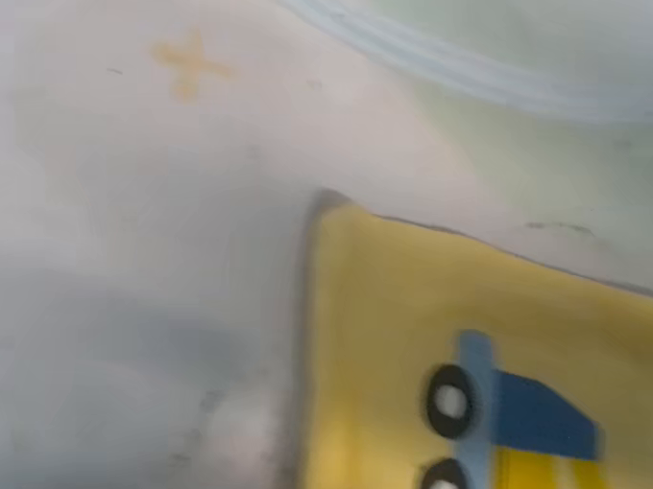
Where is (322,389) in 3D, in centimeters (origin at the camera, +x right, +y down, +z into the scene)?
(-0.1, 3.4, 16.4)

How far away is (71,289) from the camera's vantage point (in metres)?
0.15

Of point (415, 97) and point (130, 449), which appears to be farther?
point (415, 97)

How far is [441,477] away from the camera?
0.549 feet

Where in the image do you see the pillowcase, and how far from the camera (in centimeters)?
(580,390), 19.3 centimeters

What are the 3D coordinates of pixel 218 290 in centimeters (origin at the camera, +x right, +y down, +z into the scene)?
(-2.8, 1.1, 16.8)

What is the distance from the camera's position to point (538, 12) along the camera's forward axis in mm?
257

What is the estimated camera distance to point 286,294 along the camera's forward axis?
0.573ft

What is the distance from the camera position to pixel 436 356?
179 mm

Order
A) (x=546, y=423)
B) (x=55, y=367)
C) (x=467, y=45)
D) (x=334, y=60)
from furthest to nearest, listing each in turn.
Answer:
(x=467, y=45), (x=334, y=60), (x=546, y=423), (x=55, y=367)

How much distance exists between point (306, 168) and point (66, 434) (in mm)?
91

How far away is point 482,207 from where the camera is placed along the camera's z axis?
8.31 inches

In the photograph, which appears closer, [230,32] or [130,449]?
[130,449]

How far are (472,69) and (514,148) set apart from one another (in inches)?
1.23

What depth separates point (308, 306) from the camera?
175 mm

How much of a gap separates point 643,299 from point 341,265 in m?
0.11

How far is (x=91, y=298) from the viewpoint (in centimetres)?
15.6

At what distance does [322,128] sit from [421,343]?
6.8 centimetres
